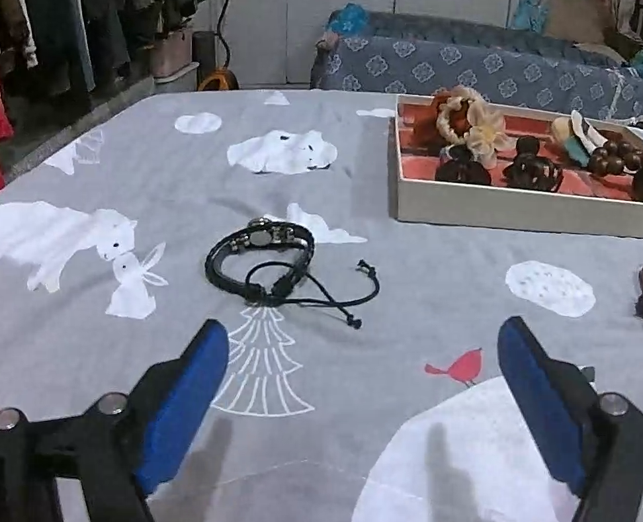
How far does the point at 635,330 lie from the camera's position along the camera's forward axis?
0.19 metres

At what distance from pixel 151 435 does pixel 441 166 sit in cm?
30.4

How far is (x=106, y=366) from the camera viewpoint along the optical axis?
0.610 ft

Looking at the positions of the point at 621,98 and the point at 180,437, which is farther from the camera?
the point at 621,98

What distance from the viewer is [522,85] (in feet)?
4.49

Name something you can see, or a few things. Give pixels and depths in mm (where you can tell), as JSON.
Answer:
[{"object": "white tray", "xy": [552, 217], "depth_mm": 274}, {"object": "black cord bracelet", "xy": [261, 256]}]

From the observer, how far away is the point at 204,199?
31.9cm

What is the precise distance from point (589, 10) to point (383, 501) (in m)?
4.11

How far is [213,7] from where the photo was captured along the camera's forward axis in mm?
2927

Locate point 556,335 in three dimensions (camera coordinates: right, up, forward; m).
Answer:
(0.130, -0.045, 0.199)

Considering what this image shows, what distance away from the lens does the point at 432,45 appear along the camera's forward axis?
133.3cm

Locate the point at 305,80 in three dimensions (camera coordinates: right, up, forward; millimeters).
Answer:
(-157, 1561, 3304)

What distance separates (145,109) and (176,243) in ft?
1.07

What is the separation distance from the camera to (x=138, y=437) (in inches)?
2.77

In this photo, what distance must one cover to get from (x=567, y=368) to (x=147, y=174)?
364 millimetres

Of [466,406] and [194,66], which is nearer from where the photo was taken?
[466,406]

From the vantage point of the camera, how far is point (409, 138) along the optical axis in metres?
0.43

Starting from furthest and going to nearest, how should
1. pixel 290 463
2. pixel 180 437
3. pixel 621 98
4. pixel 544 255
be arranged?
pixel 621 98, pixel 544 255, pixel 290 463, pixel 180 437
